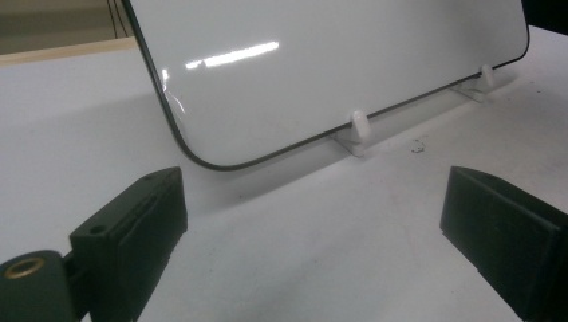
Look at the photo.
the whiteboard at <322, 61> z-depth	20.4cm
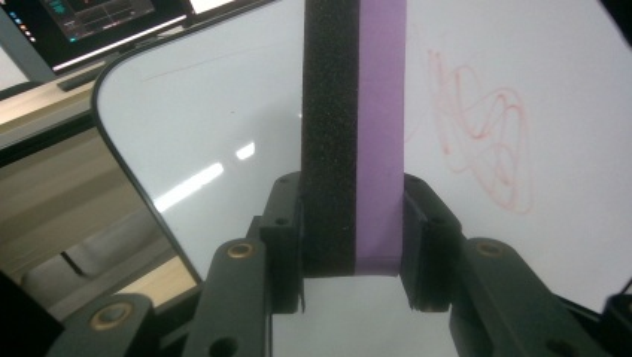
the spot at <388, 278> z-depth	18.6cm
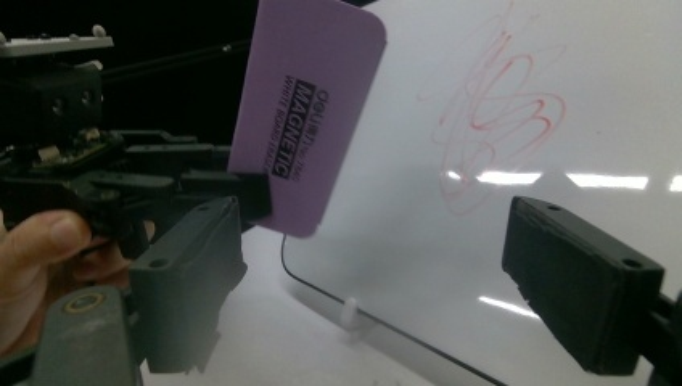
the spot at <266, 200> z-depth	16.7cm
